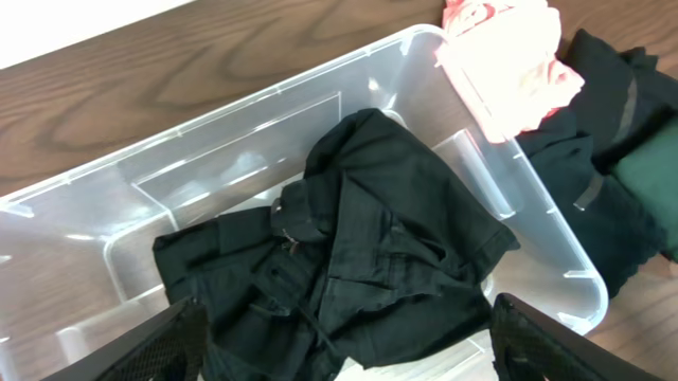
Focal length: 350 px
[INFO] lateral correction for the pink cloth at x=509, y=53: right
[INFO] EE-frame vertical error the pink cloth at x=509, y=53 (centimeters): up by 4.2
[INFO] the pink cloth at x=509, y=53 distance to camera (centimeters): 39.4
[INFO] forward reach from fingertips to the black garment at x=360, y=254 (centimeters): 17.3
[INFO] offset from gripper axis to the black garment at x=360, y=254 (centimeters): right by 1.8 and down by 10.8
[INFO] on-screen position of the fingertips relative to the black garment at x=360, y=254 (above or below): below
